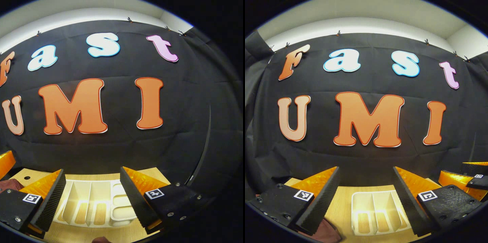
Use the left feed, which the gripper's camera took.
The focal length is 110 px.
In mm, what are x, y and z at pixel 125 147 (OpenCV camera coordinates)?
(32, 170, 609)

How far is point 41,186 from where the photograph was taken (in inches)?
2.84

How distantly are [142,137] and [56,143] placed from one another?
19.65 inches

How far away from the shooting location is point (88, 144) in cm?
56.0

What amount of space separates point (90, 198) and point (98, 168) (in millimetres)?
269

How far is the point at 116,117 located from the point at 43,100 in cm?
40.8

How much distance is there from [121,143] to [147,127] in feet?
0.581

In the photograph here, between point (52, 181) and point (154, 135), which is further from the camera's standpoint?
point (154, 135)

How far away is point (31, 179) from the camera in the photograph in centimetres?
46.2

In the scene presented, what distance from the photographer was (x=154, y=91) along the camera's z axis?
555 millimetres

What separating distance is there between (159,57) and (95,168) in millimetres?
915

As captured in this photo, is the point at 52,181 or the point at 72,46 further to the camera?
the point at 72,46

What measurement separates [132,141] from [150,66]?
502 millimetres

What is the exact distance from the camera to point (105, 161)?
620mm

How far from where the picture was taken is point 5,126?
0.450m

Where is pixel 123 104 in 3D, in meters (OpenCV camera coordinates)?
(0.012, -0.093, 0.537)

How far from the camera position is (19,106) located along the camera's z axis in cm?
43.2

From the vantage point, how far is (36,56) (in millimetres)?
428

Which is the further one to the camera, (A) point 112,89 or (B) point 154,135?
(B) point 154,135

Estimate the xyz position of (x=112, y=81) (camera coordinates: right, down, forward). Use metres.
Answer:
(-0.037, -0.229, 0.511)

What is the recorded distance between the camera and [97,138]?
1.822 ft
